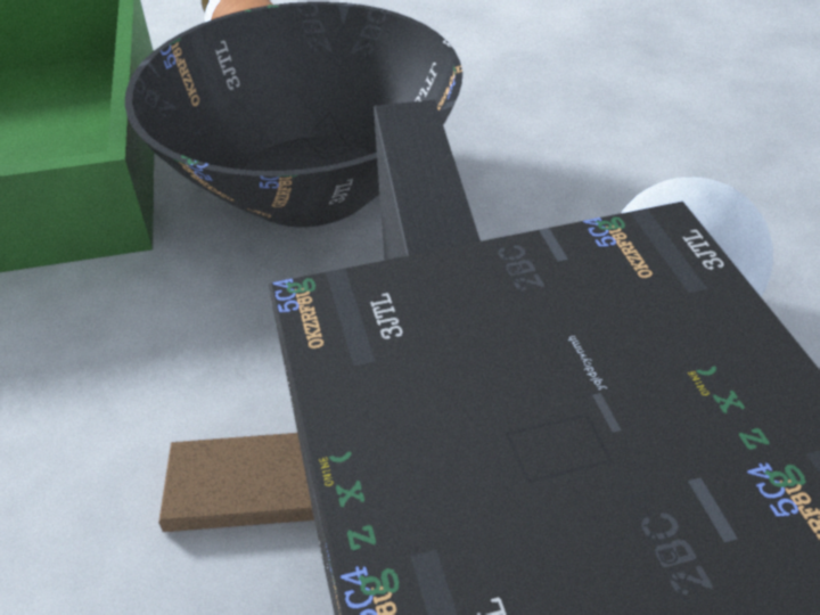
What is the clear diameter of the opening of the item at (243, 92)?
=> 15.5 centimeters
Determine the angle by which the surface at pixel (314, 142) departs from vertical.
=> 89°
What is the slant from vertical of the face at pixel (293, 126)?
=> 41°
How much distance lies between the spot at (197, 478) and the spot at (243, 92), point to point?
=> 23.8 centimeters
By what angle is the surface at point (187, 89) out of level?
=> 57°
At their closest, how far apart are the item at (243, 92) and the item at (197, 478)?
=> 10.5 centimeters
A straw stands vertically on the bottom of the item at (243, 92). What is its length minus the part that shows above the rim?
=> 5.9 centimeters
